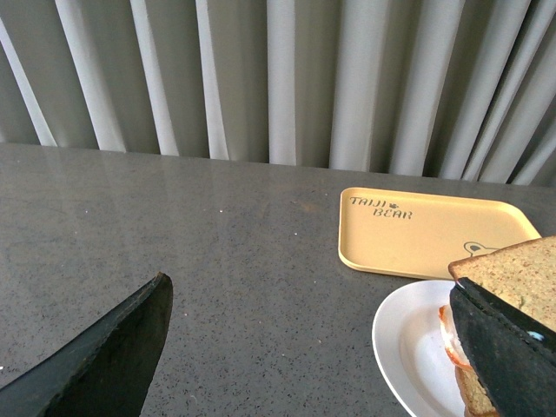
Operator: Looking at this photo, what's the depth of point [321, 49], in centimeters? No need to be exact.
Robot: 64 cm
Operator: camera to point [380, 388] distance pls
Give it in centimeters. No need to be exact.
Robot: 33 cm
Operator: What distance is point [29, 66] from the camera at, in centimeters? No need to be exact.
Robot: 68 cm
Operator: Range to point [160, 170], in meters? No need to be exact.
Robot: 0.72 m
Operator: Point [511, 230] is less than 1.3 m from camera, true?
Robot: yes
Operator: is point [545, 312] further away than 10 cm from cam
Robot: yes
